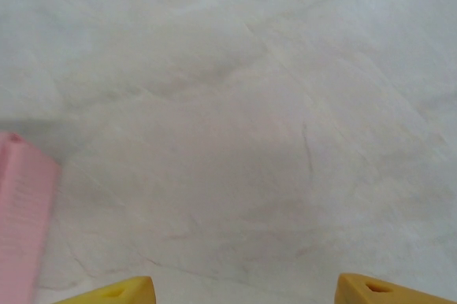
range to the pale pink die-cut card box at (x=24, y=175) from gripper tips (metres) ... 0.155
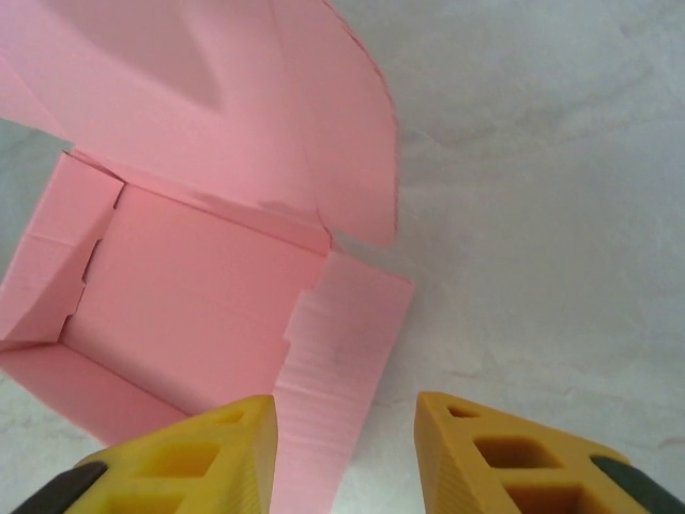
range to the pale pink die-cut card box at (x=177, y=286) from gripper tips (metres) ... 0.160
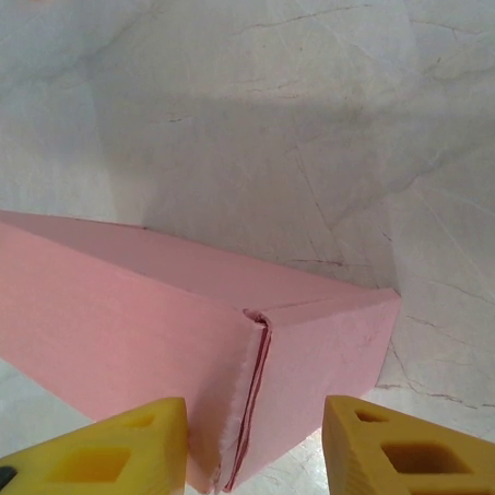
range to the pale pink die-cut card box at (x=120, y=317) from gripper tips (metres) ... 0.044
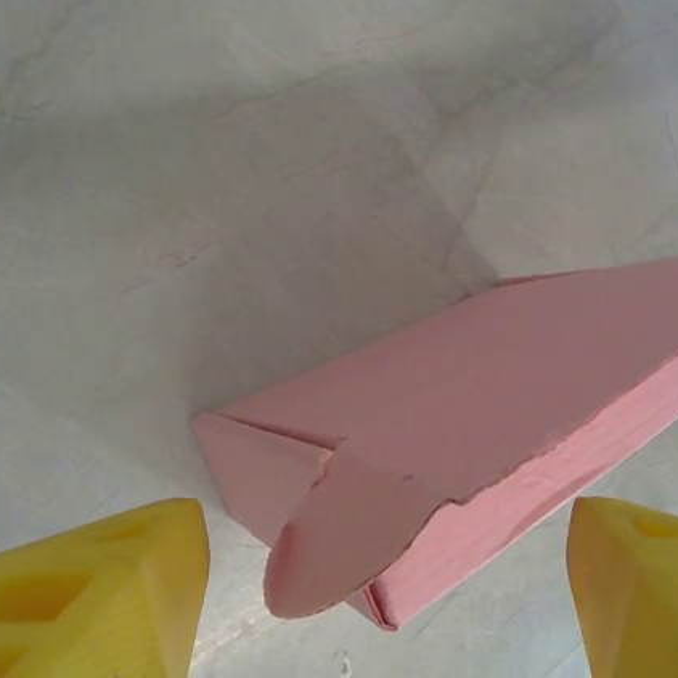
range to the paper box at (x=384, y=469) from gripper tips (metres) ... 0.027
